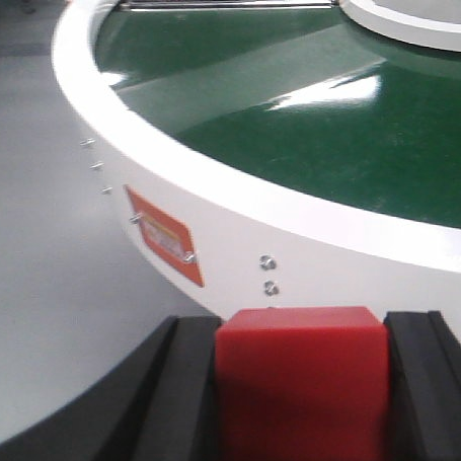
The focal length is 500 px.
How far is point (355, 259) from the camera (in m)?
0.474
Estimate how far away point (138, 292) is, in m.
1.588
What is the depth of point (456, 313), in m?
0.468
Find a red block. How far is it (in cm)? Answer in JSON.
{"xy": [302, 374], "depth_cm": 9.6}
